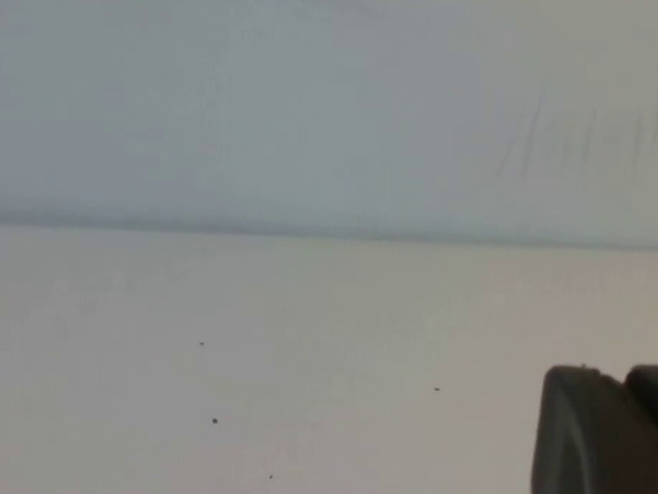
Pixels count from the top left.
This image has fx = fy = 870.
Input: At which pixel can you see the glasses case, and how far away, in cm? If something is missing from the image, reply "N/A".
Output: N/A
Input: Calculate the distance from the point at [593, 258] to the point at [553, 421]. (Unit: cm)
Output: about 74.3 centimetres
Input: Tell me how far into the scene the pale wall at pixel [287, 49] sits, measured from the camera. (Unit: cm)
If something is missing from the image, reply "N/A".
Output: about 72.7 centimetres
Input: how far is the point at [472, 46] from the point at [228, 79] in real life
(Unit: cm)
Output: about 20.6 centimetres
